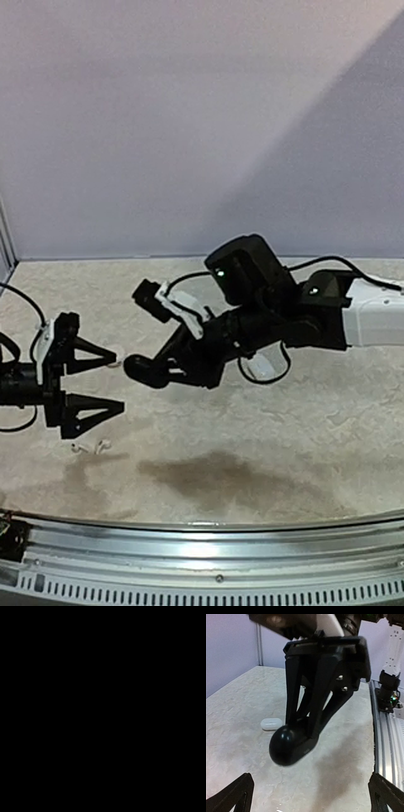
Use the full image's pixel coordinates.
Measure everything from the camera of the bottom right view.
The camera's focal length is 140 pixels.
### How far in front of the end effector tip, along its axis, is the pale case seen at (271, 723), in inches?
about 11.2 in

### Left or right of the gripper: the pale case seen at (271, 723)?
left

